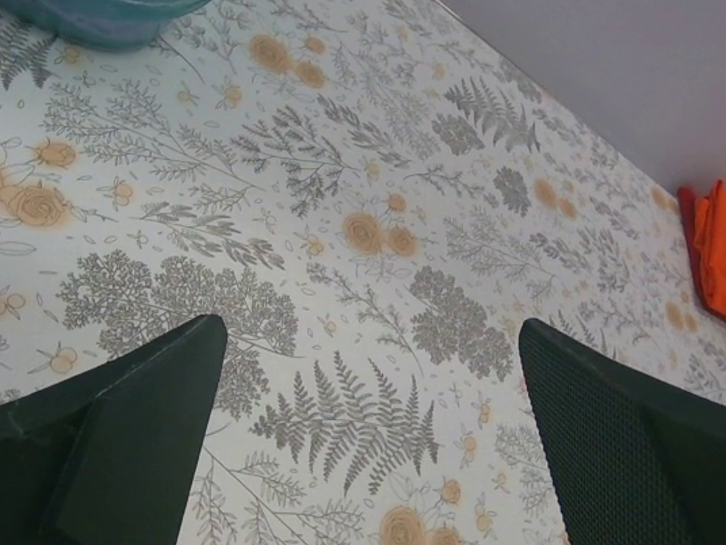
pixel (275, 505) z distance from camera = 34.1 cm.
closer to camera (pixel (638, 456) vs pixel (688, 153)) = Pixel (638, 456).
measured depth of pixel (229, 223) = 39.2 cm.
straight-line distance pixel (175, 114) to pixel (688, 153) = 75.4 cm.
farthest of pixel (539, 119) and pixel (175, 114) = Pixel (539, 119).
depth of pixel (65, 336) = 31.0 cm.
